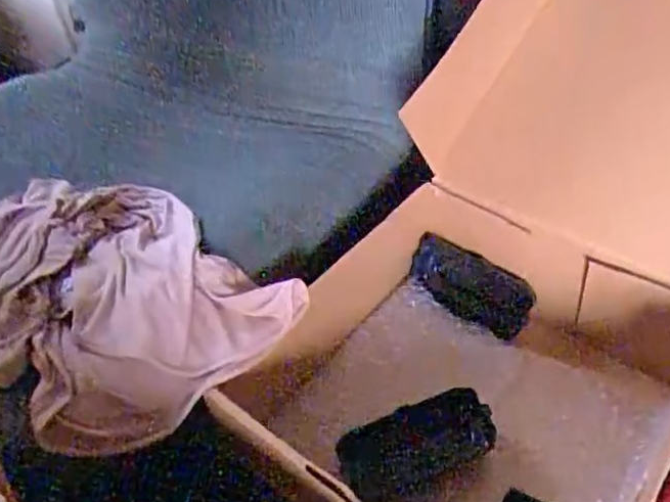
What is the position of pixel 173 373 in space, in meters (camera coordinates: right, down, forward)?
(-0.103, 0.079, 0.403)

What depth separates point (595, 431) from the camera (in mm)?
441

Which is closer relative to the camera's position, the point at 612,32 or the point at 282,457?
the point at 282,457

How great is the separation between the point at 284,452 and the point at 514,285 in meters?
0.249

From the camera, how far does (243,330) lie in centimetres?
42.9

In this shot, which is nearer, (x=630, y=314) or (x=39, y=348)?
(x=39, y=348)

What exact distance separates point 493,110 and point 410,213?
16.1 centimetres

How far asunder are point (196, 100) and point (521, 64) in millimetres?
356

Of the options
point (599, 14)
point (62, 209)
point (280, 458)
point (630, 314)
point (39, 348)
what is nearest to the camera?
point (280, 458)

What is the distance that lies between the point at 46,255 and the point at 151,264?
75 millimetres

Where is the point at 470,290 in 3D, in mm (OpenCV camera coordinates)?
(117, 35, 525)

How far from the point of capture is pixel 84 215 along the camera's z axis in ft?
1.631

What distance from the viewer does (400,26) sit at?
524 millimetres

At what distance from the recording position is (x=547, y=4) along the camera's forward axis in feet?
1.785

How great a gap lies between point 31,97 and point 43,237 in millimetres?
389

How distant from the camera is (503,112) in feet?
2.018

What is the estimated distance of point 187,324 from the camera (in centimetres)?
42.1

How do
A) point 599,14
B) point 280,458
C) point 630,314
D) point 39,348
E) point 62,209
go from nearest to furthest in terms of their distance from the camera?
point 280,458, point 39,348, point 630,314, point 62,209, point 599,14

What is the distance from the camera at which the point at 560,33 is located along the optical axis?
0.571m

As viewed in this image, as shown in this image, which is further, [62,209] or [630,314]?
[62,209]

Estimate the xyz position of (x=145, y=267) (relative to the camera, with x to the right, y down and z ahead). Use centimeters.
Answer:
(-13.6, 1.2, 45.7)

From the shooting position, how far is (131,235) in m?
0.491

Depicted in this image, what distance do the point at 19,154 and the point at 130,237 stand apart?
0.410 m
